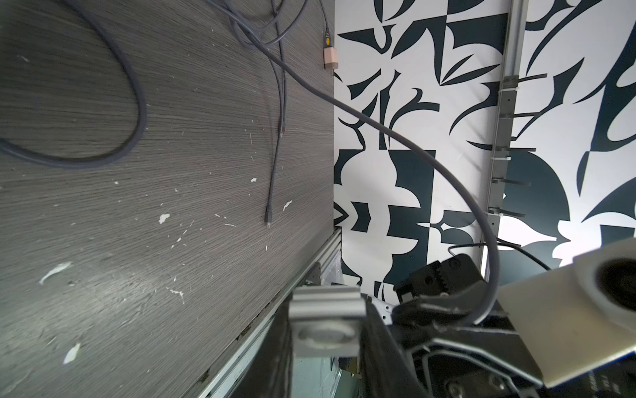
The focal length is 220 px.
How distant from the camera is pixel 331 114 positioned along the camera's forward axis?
65.3 centimetres

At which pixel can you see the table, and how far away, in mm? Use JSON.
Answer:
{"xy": [137, 240], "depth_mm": 196}

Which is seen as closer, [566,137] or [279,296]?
[279,296]

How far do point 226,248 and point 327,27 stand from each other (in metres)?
0.55

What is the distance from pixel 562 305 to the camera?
4.46 inches

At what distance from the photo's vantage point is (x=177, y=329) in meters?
0.24

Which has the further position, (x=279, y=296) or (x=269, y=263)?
(x=279, y=296)

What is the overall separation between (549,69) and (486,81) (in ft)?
0.41

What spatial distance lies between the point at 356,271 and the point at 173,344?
0.66m

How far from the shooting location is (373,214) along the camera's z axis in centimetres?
75.5

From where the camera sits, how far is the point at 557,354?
10.8 cm

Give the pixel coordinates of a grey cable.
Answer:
(430, 155)

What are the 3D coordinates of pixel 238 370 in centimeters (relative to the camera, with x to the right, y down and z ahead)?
(-2.5, 4.9, 6.5)

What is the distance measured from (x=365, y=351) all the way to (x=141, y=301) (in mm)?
224

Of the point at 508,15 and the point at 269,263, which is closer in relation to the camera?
the point at 269,263

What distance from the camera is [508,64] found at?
1.780 feet

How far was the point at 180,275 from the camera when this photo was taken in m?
0.24

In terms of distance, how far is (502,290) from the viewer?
13.4 cm

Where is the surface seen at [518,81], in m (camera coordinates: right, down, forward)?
(0.461, -0.245, 0.525)
